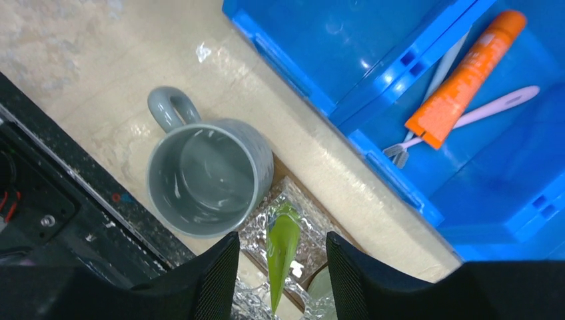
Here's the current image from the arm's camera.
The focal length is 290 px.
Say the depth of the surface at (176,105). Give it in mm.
~270 mm
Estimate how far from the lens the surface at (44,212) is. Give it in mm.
~338 mm
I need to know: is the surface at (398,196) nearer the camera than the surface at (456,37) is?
Nope
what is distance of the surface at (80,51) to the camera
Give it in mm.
~325 mm
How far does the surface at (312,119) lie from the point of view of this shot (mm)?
~329 mm
